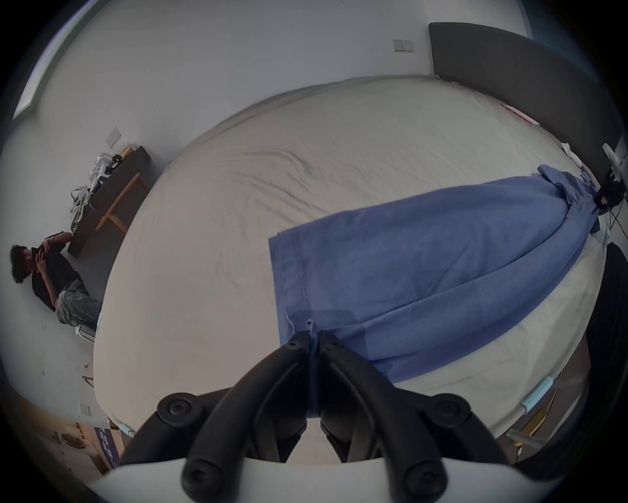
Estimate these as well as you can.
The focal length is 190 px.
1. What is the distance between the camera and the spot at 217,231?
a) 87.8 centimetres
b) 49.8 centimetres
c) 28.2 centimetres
c
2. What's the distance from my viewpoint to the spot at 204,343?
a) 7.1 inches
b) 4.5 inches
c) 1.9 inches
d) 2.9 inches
a
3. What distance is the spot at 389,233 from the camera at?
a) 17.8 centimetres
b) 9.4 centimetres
a
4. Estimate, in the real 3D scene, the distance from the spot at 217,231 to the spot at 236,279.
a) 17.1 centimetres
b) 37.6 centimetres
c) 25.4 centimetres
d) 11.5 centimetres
d
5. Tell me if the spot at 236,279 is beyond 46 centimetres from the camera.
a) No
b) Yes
a
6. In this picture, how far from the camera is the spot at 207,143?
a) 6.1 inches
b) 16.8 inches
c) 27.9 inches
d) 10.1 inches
c
